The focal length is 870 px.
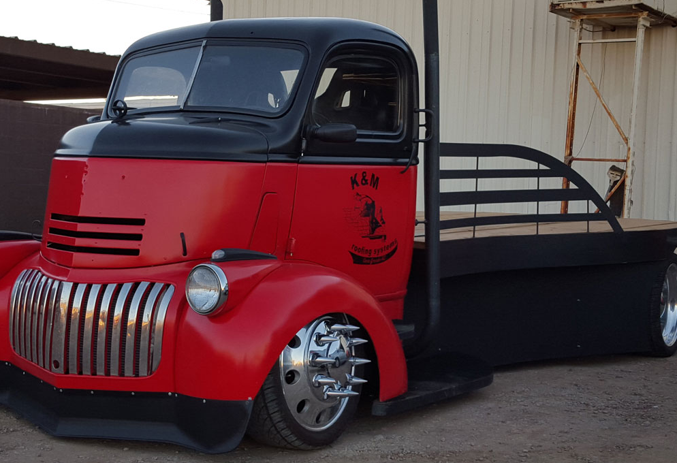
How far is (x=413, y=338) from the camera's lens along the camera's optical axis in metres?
5.00

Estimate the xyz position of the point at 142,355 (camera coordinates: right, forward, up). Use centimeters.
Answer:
(-87, 386, -55)

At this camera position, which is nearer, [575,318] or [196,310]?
[196,310]

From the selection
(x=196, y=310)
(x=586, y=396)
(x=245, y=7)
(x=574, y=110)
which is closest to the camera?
(x=196, y=310)

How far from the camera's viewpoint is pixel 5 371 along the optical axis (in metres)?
4.46

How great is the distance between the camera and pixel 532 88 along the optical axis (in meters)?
11.7

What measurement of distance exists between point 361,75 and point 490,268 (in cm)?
156

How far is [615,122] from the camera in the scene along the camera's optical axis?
413 inches

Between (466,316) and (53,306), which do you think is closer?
(53,306)

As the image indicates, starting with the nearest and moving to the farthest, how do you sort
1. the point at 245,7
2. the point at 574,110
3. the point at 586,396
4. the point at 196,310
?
the point at 196,310
the point at 586,396
the point at 574,110
the point at 245,7

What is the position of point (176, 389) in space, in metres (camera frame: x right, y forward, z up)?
(-0.72, 3.84, -0.70)

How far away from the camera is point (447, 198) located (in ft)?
17.1

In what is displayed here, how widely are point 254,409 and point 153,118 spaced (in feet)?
5.54

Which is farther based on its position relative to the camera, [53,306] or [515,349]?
[515,349]

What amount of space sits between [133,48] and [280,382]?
102 inches

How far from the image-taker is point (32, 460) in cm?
386

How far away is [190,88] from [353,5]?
29.6 feet

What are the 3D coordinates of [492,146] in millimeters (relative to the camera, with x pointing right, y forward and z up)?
(960, 5400, 528)

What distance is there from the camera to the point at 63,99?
866 inches

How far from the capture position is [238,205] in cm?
416

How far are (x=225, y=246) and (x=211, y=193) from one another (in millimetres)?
264

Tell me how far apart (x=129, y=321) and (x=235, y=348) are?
0.53 meters

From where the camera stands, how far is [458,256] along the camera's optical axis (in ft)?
17.5
